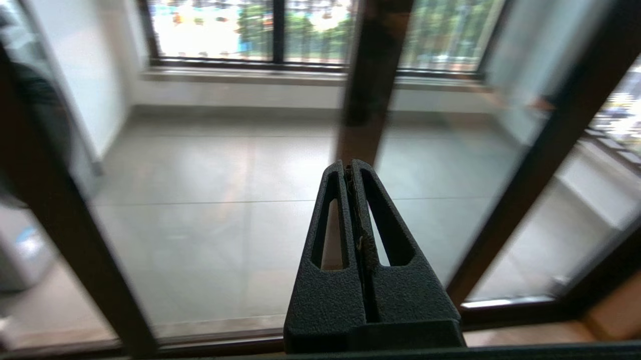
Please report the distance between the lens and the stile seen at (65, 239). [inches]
23.4
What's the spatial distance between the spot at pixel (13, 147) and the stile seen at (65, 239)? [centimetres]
21.1
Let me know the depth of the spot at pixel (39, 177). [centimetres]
50.0
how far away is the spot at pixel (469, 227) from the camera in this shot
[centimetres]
75.9
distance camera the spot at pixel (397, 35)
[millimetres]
431
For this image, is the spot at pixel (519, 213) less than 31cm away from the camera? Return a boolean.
False
